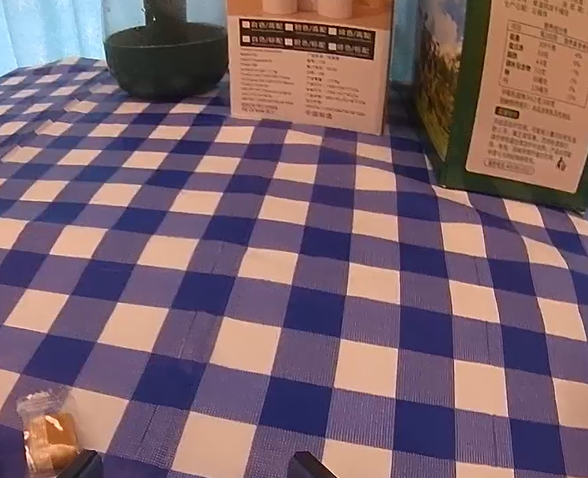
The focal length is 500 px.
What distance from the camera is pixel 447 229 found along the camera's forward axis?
0.31 m

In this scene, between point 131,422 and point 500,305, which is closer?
point 131,422

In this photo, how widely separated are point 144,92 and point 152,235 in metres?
0.23

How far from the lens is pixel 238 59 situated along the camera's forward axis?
411 millimetres

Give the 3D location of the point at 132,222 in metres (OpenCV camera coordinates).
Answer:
(-0.096, -0.012, 0.296)

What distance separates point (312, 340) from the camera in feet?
0.75

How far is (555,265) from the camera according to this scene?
290 millimetres

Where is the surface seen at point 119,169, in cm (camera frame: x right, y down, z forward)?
(-12.4, -5.4, 35.2)

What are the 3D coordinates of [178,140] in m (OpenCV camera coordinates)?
(-0.088, -0.080, 0.392)

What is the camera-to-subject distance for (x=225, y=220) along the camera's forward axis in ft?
0.98

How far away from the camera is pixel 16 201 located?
0.31 meters

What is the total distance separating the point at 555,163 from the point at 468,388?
8.05 inches

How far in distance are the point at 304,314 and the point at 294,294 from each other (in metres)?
0.01

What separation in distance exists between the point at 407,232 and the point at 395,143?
0.13 metres

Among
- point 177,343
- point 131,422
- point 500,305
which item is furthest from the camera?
point 500,305

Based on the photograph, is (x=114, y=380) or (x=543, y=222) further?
(x=543, y=222)

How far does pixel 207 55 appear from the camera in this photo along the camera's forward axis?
45.8cm

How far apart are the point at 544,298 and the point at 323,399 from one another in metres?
0.15

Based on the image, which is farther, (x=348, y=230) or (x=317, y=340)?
(x=348, y=230)

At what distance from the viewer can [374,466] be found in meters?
0.18

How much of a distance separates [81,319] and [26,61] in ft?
2.85

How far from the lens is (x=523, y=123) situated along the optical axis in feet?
1.05

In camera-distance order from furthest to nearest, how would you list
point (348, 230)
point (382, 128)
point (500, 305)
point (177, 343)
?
point (382, 128) → point (348, 230) → point (500, 305) → point (177, 343)
